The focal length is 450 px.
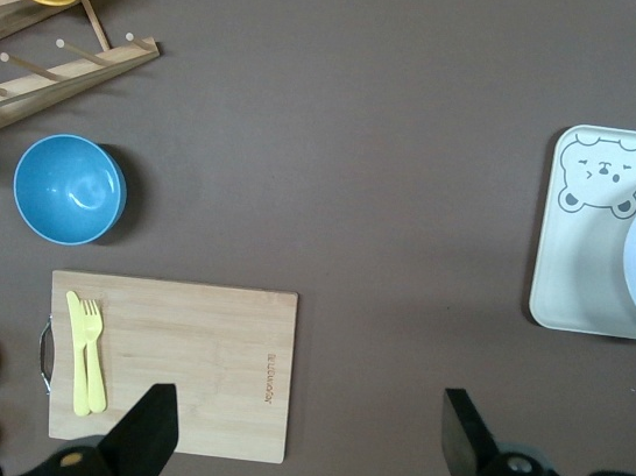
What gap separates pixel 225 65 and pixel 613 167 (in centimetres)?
51.3

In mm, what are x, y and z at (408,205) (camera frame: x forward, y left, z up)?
(584, -118, 42)

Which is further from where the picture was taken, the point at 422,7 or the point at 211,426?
the point at 211,426

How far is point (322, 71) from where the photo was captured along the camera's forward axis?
1.891 feet

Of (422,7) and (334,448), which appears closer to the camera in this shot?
(422,7)

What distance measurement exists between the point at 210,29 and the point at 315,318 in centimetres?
39.7

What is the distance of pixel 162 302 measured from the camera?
0.606 meters

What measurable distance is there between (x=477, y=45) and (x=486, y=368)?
42.1 cm

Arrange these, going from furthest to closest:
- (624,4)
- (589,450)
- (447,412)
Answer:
1. (589,450)
2. (624,4)
3. (447,412)

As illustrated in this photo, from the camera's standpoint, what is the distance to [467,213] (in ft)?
1.900

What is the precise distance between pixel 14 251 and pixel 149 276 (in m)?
0.189

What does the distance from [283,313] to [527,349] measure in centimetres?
32.9

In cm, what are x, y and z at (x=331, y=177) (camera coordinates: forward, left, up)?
(58.8, -1.8, 7.8)

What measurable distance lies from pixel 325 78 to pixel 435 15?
158 millimetres

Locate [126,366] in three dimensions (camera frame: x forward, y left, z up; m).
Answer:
(0.620, 0.259, -0.174)

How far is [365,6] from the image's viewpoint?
1.853ft

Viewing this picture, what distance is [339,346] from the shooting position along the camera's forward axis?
0.607 metres

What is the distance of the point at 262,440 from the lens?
0.615m

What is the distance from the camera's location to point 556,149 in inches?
22.00

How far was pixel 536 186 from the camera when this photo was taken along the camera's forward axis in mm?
570

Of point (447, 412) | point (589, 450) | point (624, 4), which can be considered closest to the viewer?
point (447, 412)

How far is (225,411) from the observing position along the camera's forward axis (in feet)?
2.017
